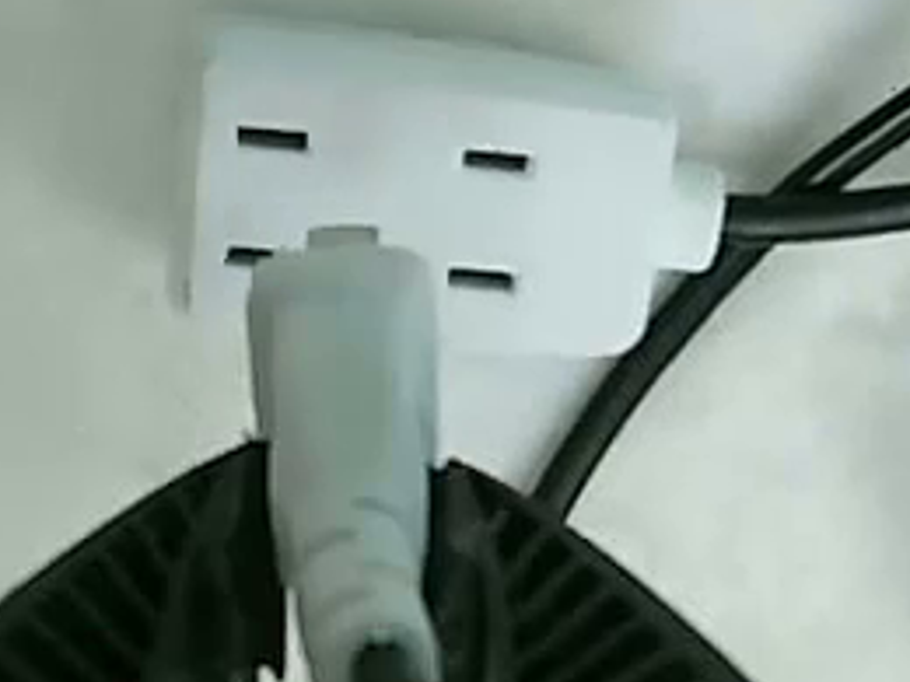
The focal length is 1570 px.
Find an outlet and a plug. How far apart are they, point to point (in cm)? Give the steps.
Outlet: at (442, 124), depth ≈ 16.4 cm
Plug: at (341, 403), depth ≈ 12.9 cm
Gap across the image ≈ 2.9 cm
Depth gap = 16.4 − 12.9 = 3.5 cm
Straight-line distance = √(gap across the image² + depth gap²) = √(2.9² + 3.5²) = 4.5 cm
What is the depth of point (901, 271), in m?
0.180
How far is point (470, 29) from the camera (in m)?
0.169
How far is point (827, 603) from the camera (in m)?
0.194
